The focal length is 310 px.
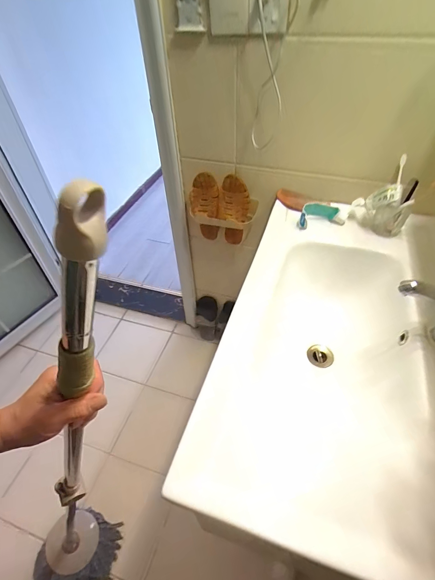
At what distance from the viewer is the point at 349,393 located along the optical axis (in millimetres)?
683

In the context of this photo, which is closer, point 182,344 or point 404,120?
point 404,120

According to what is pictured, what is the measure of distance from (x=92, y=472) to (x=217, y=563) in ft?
1.696

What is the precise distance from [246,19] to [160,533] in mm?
1454

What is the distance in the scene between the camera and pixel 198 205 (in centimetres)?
97.9

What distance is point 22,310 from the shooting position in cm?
147.7

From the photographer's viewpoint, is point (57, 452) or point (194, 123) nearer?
point (194, 123)

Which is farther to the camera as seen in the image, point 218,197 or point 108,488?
point 108,488

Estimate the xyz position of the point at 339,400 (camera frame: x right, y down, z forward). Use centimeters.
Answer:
(26.7, 24.3, 67.9)

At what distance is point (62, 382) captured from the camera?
305 millimetres

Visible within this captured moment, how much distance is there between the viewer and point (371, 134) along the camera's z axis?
77.5 cm

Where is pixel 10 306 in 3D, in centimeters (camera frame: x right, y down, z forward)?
(-96.8, 7.8, 144.8)

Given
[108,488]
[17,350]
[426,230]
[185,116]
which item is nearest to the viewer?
[426,230]

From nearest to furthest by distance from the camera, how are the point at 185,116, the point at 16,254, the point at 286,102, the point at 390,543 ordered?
the point at 390,543, the point at 286,102, the point at 185,116, the point at 16,254

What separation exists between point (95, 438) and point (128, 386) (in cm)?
23.1

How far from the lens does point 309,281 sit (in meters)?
0.808

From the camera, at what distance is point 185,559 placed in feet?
3.197

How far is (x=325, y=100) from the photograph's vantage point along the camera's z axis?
72.7 centimetres

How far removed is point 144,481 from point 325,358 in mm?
825

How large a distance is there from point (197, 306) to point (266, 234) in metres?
0.688

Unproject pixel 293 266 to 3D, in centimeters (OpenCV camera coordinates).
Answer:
(19.9, -6.2, 80.9)

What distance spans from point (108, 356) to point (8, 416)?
1322mm

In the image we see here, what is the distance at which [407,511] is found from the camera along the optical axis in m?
0.419
